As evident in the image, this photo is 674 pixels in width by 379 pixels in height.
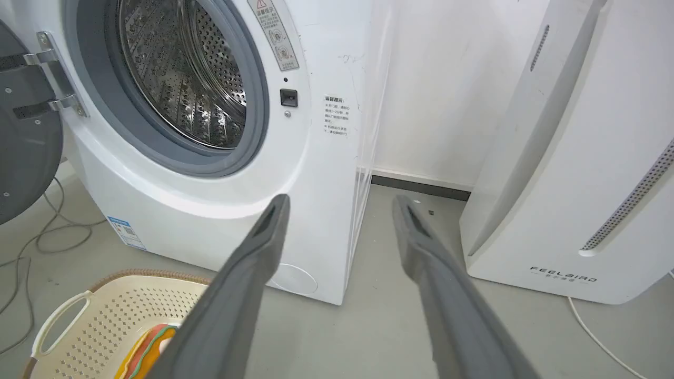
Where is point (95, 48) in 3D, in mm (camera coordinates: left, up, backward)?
(393, 227, -402)

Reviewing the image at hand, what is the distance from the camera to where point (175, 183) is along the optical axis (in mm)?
504

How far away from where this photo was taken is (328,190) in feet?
1.277

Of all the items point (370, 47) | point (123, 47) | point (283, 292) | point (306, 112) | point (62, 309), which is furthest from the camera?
point (283, 292)

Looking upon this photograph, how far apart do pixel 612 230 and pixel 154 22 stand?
1106mm

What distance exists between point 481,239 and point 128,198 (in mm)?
814

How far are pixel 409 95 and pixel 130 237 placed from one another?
34.00 inches

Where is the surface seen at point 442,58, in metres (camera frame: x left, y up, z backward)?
(-0.286, 0.348, -0.692)

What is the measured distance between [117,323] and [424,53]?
37.67 inches

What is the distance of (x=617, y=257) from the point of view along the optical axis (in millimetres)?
504

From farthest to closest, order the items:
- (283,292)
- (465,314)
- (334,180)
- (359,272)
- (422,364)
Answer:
1. (359,272)
2. (283,292)
3. (422,364)
4. (334,180)
5. (465,314)

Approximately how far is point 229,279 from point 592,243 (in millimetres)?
706

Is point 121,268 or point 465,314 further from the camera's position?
point 121,268

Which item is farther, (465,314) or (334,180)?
(334,180)

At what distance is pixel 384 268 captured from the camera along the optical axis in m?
0.705

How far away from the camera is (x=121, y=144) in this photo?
0.482 metres

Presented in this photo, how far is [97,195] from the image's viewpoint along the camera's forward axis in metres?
0.576

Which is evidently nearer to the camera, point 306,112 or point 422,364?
point 306,112

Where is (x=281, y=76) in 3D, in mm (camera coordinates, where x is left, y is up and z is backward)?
(69, 139, -324)

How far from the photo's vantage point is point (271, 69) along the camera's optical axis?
32.3 centimetres

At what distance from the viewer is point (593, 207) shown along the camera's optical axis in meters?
0.452

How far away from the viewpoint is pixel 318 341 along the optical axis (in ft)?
1.804

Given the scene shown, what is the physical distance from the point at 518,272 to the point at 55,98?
1.009 meters
